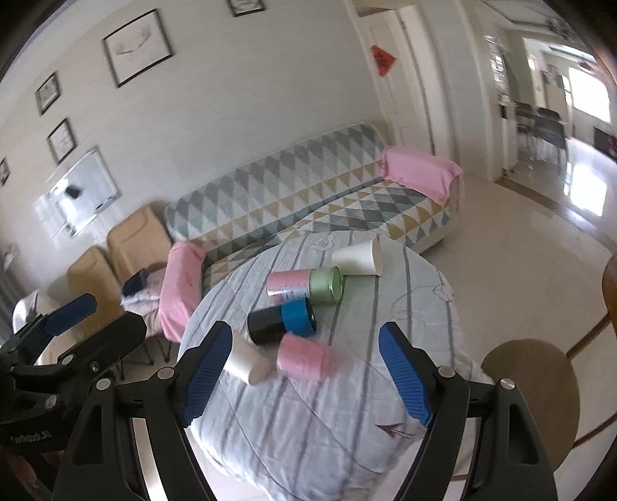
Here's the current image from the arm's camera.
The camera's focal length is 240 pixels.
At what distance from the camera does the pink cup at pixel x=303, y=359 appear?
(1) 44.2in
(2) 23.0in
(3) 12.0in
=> 3
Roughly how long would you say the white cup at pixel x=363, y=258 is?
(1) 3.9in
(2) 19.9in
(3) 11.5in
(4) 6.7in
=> 1
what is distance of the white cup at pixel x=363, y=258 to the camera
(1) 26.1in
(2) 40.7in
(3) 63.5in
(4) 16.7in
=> 4
